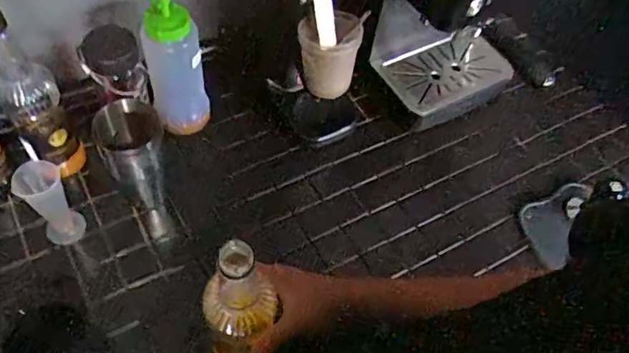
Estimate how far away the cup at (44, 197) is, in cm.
69.2
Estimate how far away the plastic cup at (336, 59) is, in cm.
73.4
